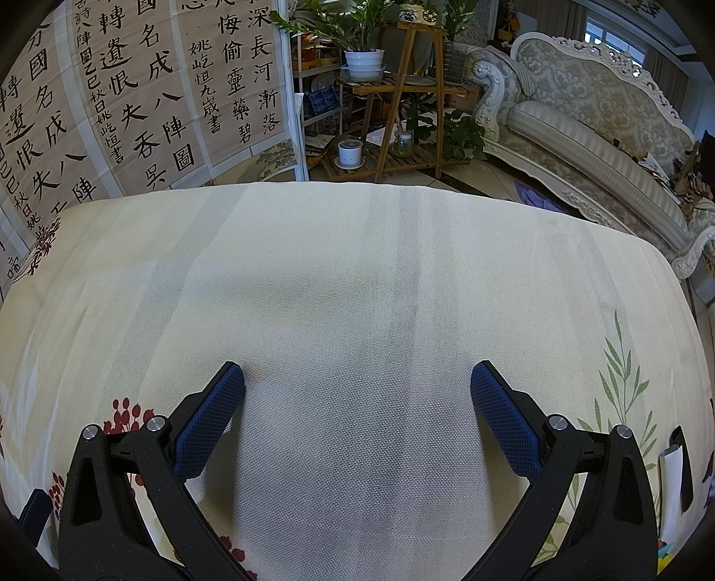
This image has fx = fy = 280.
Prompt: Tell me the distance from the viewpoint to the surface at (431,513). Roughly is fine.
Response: 8 cm

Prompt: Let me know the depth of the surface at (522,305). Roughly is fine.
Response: 13 cm

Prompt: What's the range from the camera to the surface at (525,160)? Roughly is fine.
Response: 120 cm

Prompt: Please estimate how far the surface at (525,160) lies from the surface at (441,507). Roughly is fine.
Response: 163 cm

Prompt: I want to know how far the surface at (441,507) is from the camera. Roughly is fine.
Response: 8 cm

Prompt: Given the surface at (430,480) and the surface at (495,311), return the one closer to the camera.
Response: The surface at (430,480)

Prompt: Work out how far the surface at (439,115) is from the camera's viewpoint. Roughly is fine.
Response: 101 cm

